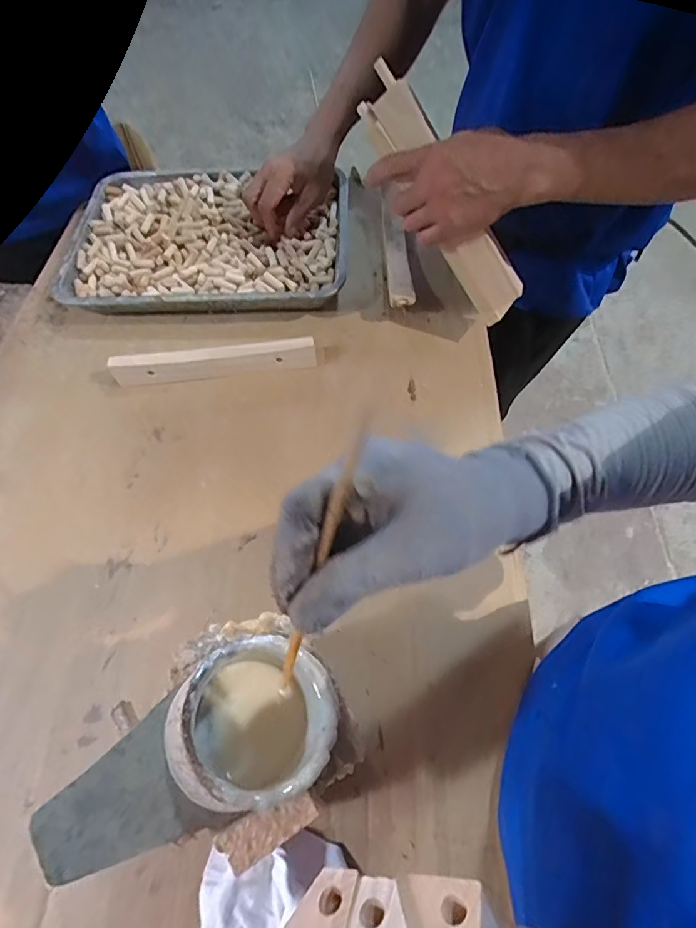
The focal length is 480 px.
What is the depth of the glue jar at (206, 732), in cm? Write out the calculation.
Opposite edges: (252, 635), (251, 810)
Real size: about 10.2 cm
Size in pixels = sqrt((252 - 251)^2 + (810 - 635)^2) = 175 px
Distance from the camera = focal length * real size / size in pixels = 480 * 10.2 / 175 = 28.0 cm
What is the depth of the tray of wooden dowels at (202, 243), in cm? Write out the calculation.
Opposite edges: (63, 262), (346, 260)
Real size: about 41.9 cm
Size in pixels = sqrt((346 - 63)^2 + (262 - 260)^2) = 283 px
Distance from the camera = focal length * real size / size in pixels = 480 * 41.9 / 283 = 71.1 cm
